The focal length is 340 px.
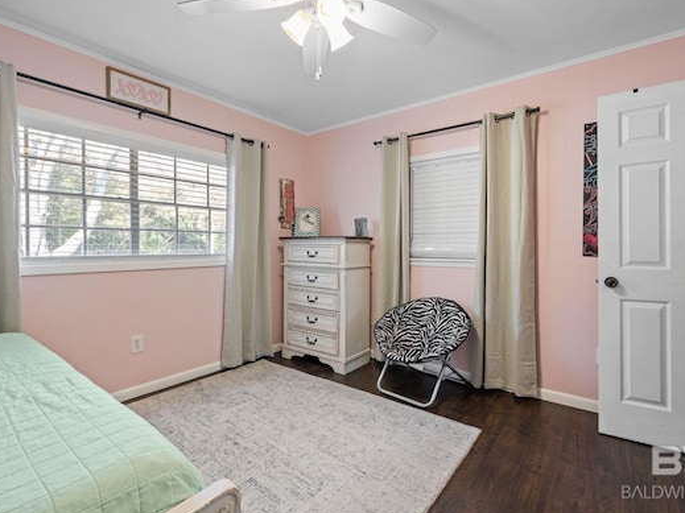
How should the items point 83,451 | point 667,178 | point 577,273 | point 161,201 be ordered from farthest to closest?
1. point 161,201
2. point 577,273
3. point 667,178
4. point 83,451

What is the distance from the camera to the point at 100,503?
72 centimetres

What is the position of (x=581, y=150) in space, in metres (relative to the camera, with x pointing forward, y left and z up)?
(2.22, -1.63, 0.72)

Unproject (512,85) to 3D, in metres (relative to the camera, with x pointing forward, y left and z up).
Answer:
(2.50, -1.30, 1.31)

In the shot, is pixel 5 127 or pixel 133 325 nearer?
pixel 5 127

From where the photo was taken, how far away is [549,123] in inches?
92.5

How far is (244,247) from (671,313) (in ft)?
10.0

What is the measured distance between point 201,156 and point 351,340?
2.07 m

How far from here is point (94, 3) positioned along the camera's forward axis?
6.13 feet

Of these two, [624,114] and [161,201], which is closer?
[624,114]

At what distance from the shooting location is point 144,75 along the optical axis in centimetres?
260

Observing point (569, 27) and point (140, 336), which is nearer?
point (569, 27)

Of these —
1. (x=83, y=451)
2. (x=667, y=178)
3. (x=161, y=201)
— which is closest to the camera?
(x=83, y=451)

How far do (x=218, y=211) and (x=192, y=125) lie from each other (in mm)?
734

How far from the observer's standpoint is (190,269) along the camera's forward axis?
2912 millimetres

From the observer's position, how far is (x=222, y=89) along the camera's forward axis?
2839 millimetres

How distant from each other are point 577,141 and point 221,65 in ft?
8.38

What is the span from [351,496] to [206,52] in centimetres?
272

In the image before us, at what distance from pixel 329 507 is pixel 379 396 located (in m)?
1.09

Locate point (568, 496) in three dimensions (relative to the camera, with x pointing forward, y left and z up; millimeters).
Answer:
(1479, -1009, -1071)

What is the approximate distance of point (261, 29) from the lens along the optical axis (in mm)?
2020

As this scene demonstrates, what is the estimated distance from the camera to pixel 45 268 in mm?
2215

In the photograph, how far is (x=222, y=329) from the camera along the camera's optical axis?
122 inches
